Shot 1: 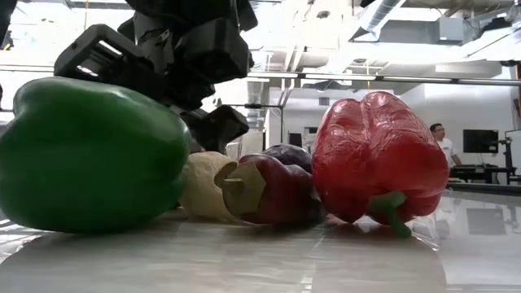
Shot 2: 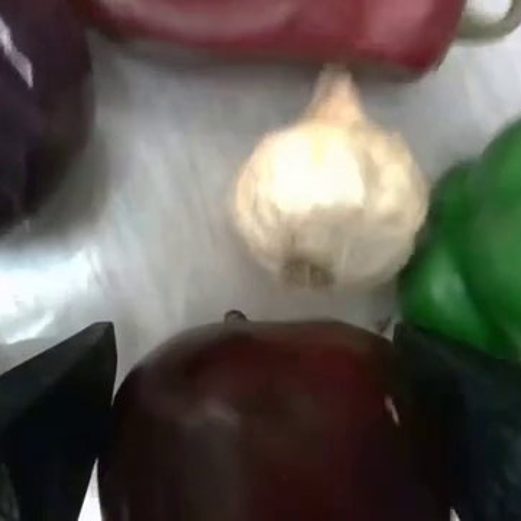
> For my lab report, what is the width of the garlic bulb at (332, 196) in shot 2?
Approx. 4.0 cm
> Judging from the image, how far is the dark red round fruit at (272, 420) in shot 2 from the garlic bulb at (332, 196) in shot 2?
Approx. 4.5 cm
